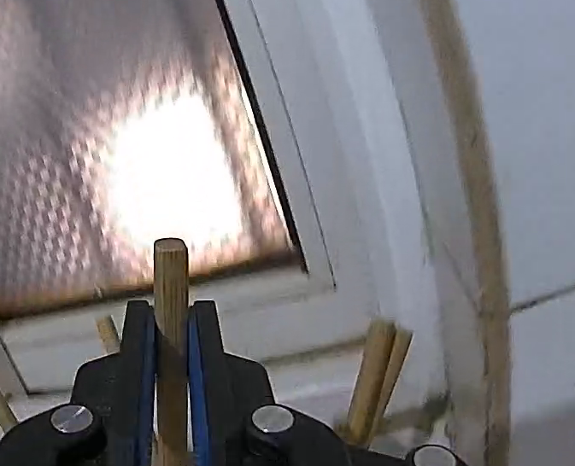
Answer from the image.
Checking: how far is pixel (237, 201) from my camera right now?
0.341 m.

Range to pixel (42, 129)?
0.323 m.

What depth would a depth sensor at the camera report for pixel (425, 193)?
0.217 m.

